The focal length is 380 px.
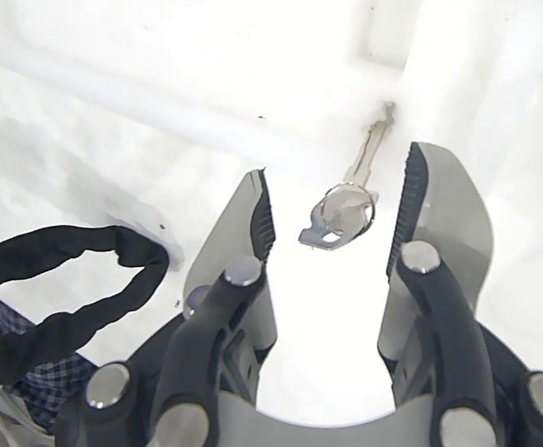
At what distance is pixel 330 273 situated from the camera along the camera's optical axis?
0.254 meters

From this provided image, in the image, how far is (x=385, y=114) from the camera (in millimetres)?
146

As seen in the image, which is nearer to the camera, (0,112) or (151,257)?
(151,257)

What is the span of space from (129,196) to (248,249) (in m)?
0.246

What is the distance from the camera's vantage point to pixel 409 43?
12.8 centimetres

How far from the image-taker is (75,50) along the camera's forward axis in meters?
0.214

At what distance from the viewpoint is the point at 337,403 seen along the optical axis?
1.067 ft

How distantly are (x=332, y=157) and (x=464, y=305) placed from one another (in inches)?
3.96

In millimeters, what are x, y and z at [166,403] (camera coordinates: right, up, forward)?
(-17, -29, 69)

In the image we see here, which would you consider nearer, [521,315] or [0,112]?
[521,315]

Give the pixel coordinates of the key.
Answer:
(351, 184)

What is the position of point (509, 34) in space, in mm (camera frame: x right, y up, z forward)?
(75, 61, 104)

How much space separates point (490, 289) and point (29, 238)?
1.089ft

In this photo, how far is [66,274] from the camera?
0.453 meters

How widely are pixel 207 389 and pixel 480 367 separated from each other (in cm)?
4.8

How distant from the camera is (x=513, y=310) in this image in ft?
0.645

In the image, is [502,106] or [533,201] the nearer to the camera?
[502,106]

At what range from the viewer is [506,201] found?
0.552 ft
